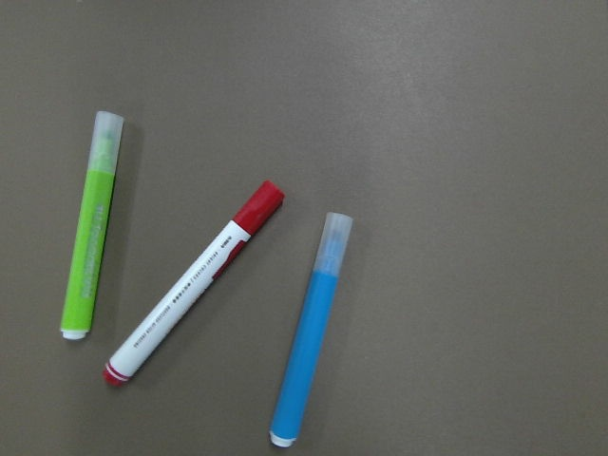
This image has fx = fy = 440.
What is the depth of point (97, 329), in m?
0.258
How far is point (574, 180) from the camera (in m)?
0.261
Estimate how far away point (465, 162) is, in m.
0.263
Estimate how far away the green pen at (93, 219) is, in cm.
25.4
